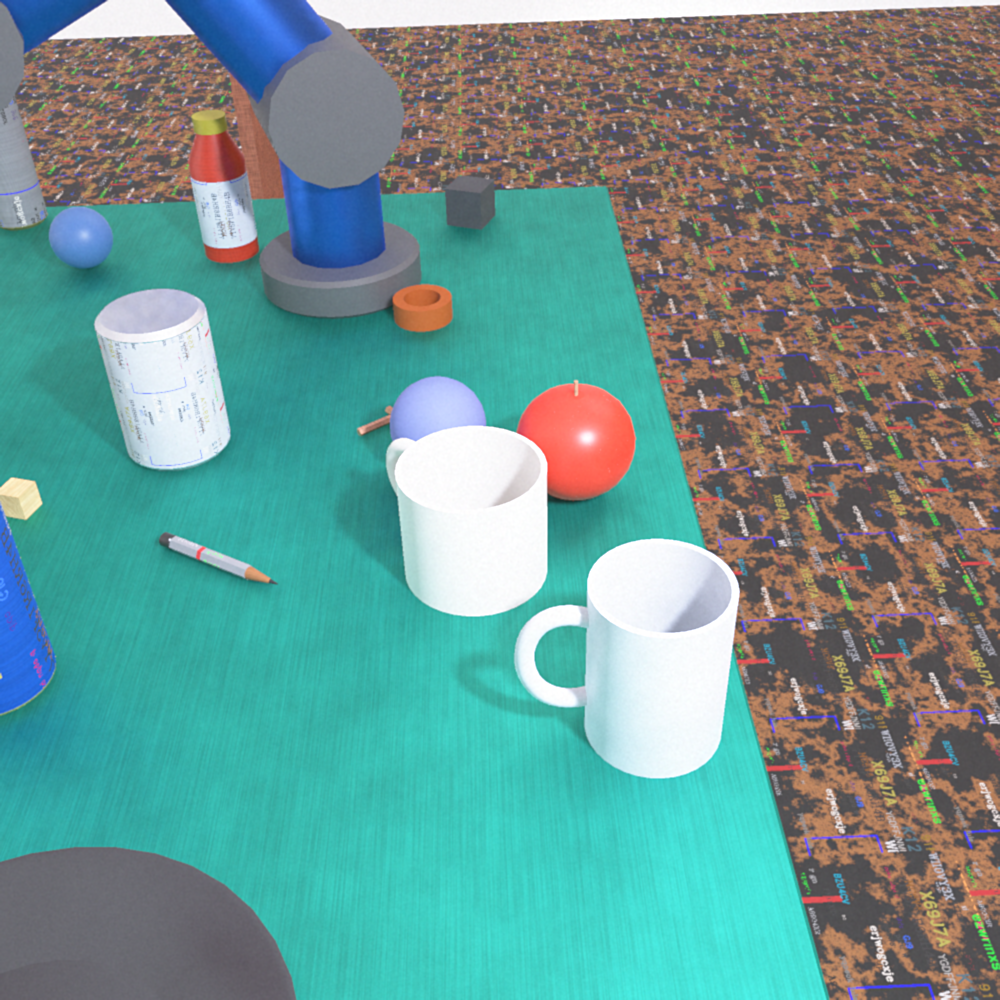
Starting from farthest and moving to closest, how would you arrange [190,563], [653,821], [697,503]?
[697,503]
[190,563]
[653,821]

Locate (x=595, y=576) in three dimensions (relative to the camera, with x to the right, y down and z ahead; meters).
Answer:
(0.047, 0.038, 0.570)

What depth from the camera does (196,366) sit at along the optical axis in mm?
788

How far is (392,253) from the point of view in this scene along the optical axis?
3.368 ft

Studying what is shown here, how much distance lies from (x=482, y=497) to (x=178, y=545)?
19.8cm

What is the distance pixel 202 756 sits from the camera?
611 millimetres

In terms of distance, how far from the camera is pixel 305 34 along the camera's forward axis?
894 millimetres

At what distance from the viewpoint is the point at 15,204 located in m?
1.160

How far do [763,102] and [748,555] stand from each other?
8.332 feet

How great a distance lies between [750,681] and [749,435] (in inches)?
27.88

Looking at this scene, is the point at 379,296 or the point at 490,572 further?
the point at 379,296

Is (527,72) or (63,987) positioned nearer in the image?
(63,987)

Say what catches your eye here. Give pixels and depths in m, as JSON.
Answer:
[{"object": "ball", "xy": [81, 237], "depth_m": 1.063}, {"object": "hex key", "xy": [376, 423], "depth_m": 0.858}]

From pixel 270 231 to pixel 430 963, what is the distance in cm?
82.8

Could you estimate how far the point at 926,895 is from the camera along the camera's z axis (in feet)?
4.938

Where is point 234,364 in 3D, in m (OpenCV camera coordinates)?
(-0.217, -0.111, 0.945)

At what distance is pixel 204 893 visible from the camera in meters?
0.523

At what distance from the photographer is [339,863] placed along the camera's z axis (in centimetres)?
55.5
